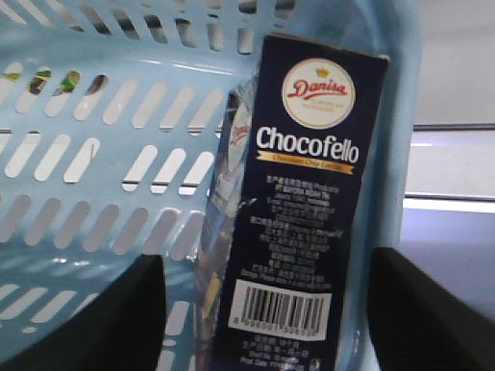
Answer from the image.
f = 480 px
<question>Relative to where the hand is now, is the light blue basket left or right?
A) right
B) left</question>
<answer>B</answer>
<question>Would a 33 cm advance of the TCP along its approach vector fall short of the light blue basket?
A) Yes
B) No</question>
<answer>B</answer>
